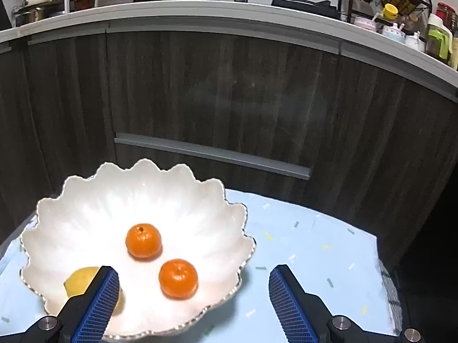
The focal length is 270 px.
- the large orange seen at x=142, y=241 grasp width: 0.05m.
